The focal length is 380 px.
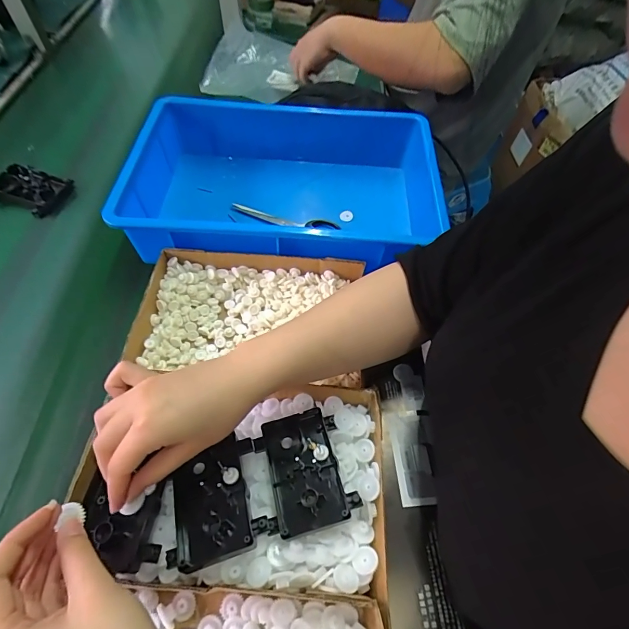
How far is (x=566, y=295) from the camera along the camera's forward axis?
21.6cm

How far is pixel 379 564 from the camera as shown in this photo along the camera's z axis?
30.7 cm

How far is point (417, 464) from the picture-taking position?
38.7cm

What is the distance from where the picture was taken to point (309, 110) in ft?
1.833

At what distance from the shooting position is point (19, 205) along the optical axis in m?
0.549

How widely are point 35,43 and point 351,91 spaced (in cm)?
63.2

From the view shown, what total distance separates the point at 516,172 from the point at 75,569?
4.916 feet

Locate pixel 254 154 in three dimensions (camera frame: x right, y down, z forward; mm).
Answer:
(-98, -261, 613)

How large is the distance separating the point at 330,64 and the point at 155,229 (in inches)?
19.00

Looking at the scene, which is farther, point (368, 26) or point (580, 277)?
point (368, 26)

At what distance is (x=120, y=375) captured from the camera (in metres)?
0.310

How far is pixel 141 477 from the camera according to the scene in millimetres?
285

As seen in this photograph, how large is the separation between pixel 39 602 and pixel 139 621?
0.084m

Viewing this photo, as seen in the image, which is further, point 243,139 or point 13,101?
point 13,101

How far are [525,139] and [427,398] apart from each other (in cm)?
121.2

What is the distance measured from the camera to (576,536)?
351 millimetres

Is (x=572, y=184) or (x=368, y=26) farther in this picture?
(x=368, y=26)

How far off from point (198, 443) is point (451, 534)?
0.891ft

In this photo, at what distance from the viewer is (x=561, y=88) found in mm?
1144

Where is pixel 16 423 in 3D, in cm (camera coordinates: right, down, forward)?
(-34.1, 12.5, 43.1)

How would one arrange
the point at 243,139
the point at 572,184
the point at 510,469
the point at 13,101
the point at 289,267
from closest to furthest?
the point at 572,184 < the point at 510,469 < the point at 289,267 < the point at 243,139 < the point at 13,101

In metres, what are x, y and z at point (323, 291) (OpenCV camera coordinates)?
(0.011, -0.029, 0.473)

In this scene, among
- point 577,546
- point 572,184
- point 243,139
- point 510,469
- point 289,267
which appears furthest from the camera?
point 243,139
